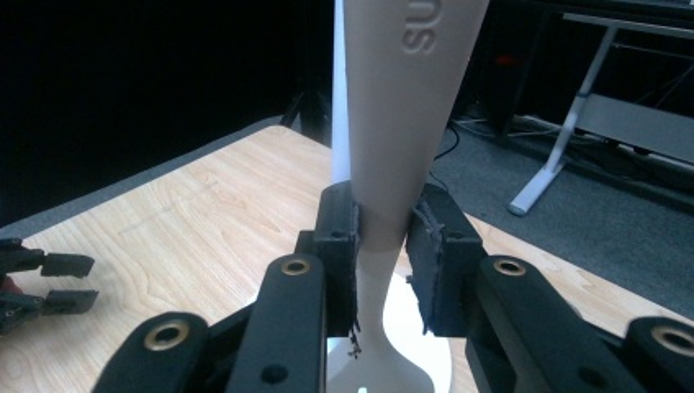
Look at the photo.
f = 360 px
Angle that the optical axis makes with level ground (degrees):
38
